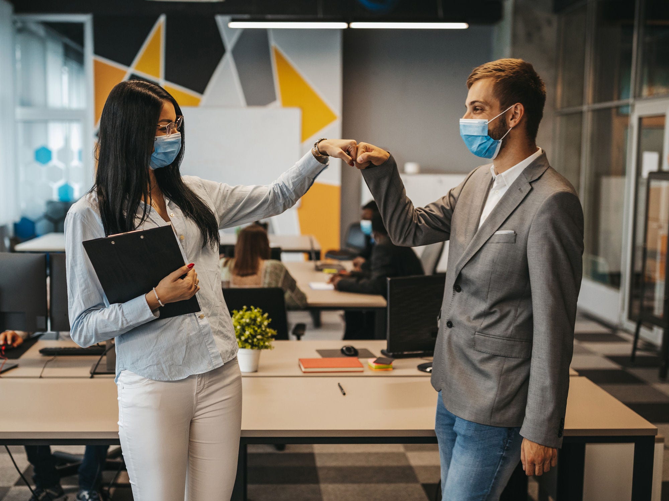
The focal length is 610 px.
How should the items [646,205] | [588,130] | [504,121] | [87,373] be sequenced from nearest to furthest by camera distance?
[504,121] → [87,373] → [646,205] → [588,130]

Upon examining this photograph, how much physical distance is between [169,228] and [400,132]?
681 centimetres

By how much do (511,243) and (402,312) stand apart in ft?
4.01

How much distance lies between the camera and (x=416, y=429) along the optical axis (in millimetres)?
1956

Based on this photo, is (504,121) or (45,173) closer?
(504,121)

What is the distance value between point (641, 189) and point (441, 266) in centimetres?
271

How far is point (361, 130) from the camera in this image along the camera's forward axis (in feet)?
26.1

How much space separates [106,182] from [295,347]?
1.60 m

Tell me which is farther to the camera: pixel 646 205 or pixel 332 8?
pixel 332 8

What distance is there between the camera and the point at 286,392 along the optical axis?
2.28 m

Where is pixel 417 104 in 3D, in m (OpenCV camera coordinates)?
(1.09, -1.92, 7.95)

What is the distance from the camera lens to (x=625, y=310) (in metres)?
5.97

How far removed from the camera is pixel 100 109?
7465 mm

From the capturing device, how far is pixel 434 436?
1.96 m

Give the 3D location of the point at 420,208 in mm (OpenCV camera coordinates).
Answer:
(253, -122, 1790)

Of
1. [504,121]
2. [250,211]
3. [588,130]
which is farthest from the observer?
[588,130]

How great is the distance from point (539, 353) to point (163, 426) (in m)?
0.90

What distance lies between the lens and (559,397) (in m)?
1.43

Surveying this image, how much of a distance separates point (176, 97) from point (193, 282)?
255 inches

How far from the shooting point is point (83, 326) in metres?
1.46

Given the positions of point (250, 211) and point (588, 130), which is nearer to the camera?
point (250, 211)

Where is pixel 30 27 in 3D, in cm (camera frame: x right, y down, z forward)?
(-378, -278, 755)

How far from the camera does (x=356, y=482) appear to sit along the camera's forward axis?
2996 millimetres
